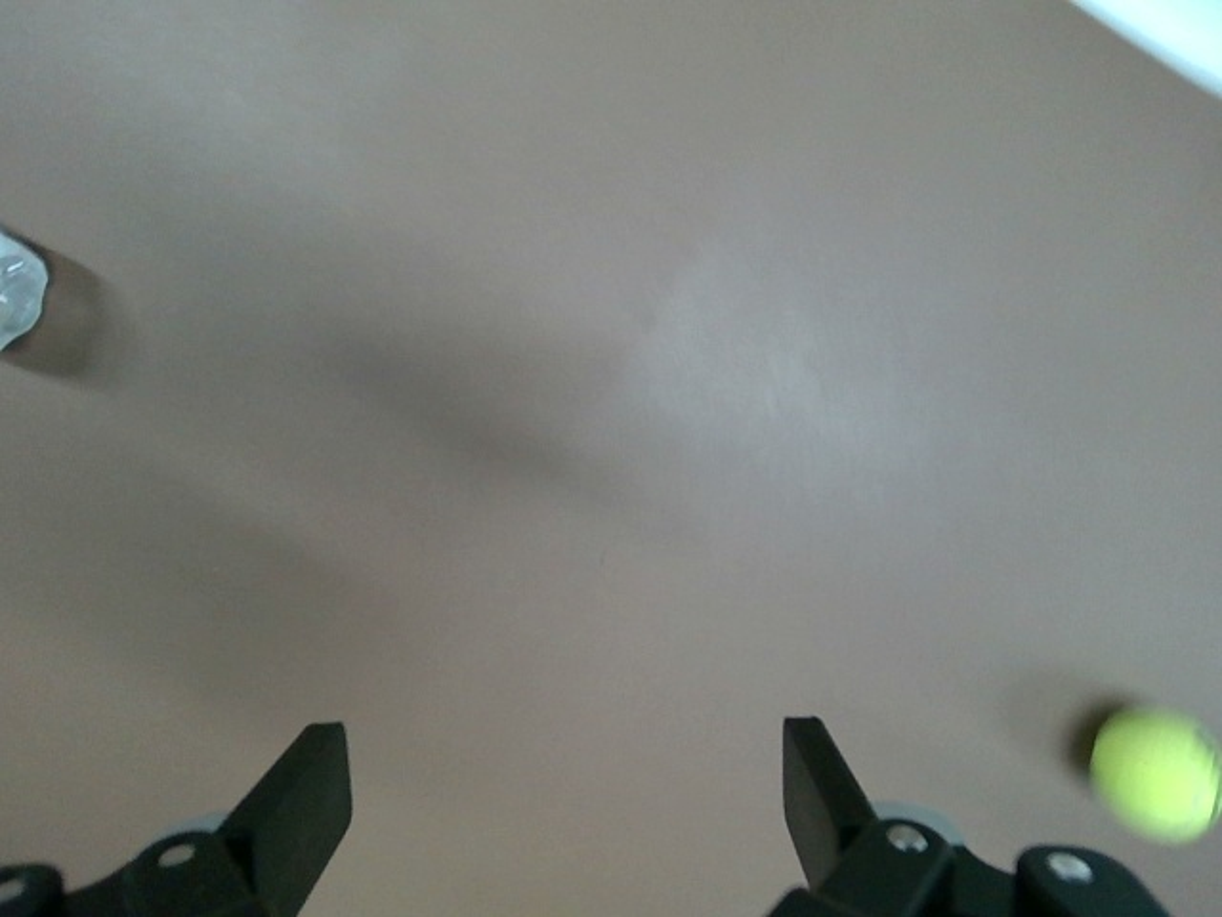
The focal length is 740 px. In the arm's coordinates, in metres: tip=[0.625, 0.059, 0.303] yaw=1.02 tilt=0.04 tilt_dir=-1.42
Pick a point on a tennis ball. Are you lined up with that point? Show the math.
Tennis ball: at (1156, 763)
Spot straight below the gripper: (607, 489)
Error right in the image ~ 0.322 m
Error up in the image ~ -0.160 m
Image right, in the arm's axes = (cos(yaw), sin(yaw)) = (cos(1.02), sin(1.02)) = (0.523, 0.852)
Image up, in the arm's axes = (-sin(yaw), cos(yaw)) = (-0.852, 0.523)
Move = error right * image right + error up * image up = 0.322 * (0.523, 0.852) + (-0.160) * (-0.852, 0.523) = (0.305, 0.191) m
Goal = tip + move = (0.625, 0.059) + (0.305, 0.191) = (0.930, 0.250) m
Length of the move = sqrt(0.305**2 + 0.191**2) = 0.360 m
Lined up (within 0.02 m)? 0.360 >= 0.02, so no
